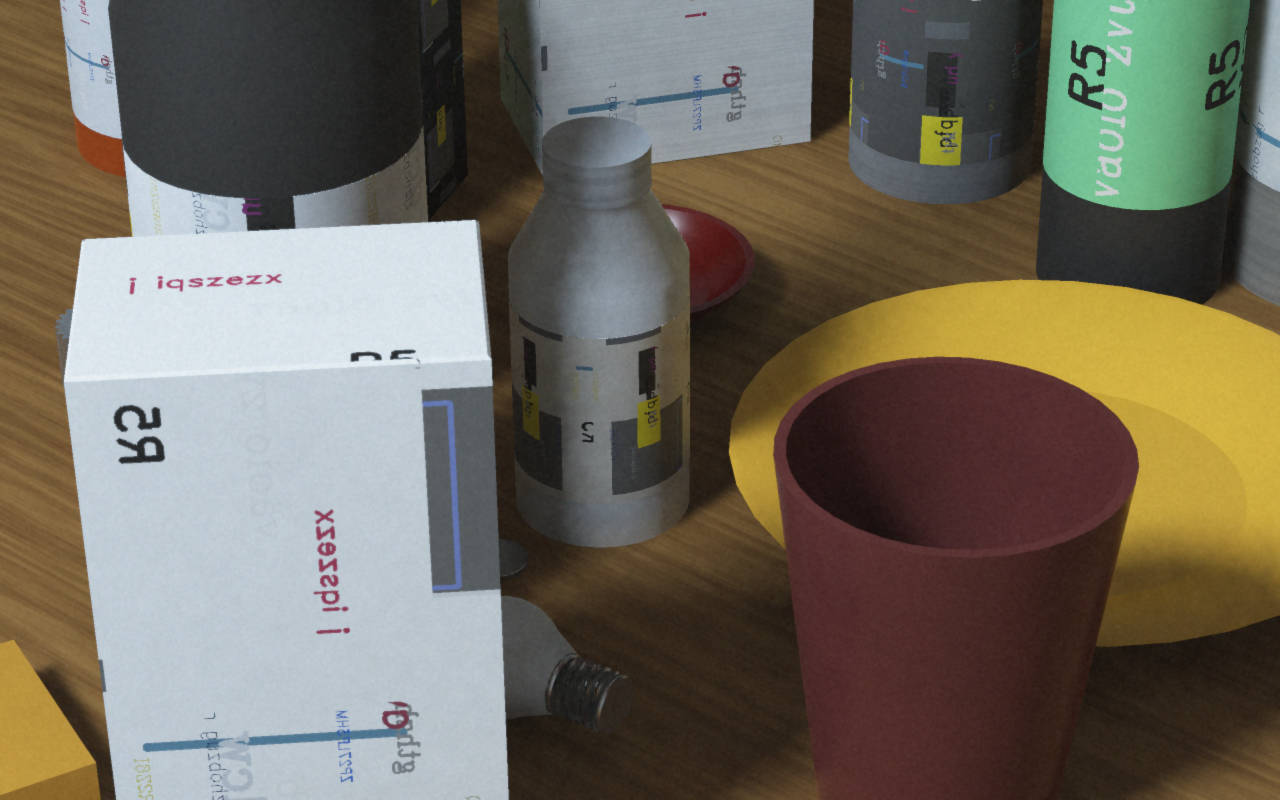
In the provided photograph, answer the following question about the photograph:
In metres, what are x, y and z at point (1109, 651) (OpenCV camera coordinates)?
(0.128, 0.069, 0.854)

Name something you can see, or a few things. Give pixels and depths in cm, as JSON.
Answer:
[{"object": "bottle", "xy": [600, 344], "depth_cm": 86.1}]

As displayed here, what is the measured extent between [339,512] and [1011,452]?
0.621 ft

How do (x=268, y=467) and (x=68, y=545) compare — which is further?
(x=68, y=545)

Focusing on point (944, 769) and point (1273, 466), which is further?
point (1273, 466)

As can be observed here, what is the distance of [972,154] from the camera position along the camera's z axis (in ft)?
3.471

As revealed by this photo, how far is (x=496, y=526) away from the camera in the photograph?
69.0cm

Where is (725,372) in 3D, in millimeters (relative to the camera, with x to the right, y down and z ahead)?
(27, -9, 977)

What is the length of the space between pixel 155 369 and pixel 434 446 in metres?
0.062

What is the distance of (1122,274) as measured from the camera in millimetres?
994

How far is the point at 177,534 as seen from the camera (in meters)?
0.683

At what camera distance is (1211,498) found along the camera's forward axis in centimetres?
90.9

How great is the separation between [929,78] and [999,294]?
3.82 inches

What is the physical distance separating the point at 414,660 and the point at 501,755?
34mm

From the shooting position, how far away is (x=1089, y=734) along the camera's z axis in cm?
82.3

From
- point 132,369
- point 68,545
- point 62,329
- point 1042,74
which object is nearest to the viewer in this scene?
point 132,369

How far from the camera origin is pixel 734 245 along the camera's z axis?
1.016 metres

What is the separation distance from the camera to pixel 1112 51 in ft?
3.135
